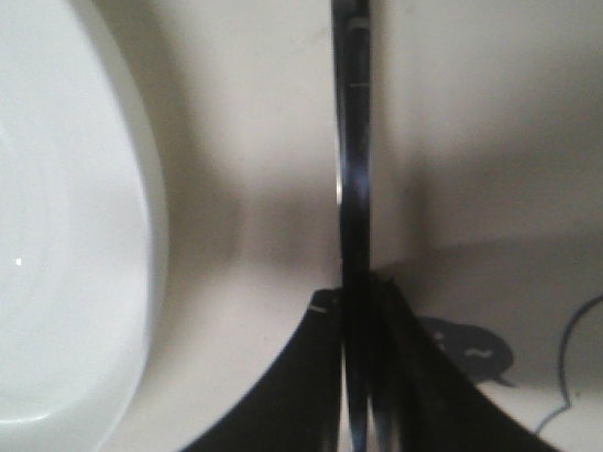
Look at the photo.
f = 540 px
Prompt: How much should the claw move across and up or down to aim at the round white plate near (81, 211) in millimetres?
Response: 68 mm to the left, then 17 mm up

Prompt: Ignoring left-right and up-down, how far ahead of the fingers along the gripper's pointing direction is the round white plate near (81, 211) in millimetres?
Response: 24 mm

